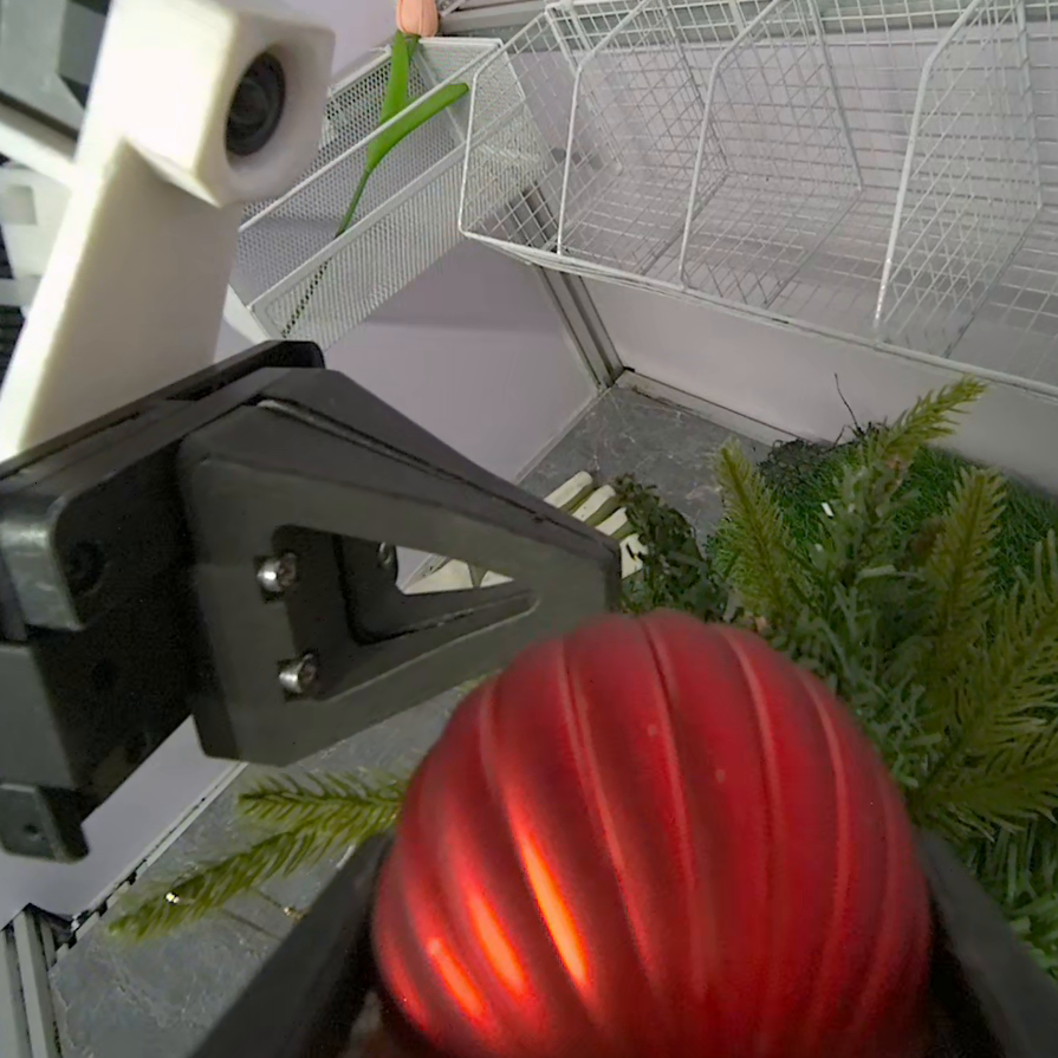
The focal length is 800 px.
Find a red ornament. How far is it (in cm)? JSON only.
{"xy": [651, 919], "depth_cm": 6.4}
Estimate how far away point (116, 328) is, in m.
0.133
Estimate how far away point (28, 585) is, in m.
0.122
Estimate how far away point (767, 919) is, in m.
0.065
